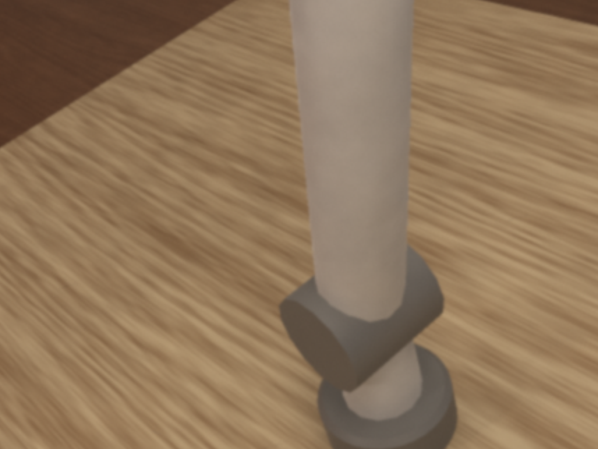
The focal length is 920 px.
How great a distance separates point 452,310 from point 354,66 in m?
0.34

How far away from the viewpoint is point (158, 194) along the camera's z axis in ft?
2.85

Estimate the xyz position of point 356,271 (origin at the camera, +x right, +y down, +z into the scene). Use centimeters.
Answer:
(2.9, 2.4, 47.2)

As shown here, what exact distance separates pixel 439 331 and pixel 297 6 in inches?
13.99

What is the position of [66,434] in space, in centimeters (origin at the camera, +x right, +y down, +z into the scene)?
(-16.8, 15.2, 66.5)

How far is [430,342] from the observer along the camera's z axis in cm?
65.3

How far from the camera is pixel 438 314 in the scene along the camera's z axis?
541 mm

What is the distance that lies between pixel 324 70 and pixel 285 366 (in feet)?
1.11

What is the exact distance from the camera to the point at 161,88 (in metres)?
1.02

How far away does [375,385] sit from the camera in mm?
548

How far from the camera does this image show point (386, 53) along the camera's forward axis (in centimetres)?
36.6

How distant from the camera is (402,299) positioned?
51.6 centimetres

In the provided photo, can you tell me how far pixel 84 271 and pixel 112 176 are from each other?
0.454 feet

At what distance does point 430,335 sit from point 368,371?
15.2 centimetres

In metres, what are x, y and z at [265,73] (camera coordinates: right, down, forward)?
(-0.037, -0.166, 0.996)

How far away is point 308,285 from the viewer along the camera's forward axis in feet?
1.72

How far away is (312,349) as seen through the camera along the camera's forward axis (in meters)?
0.54
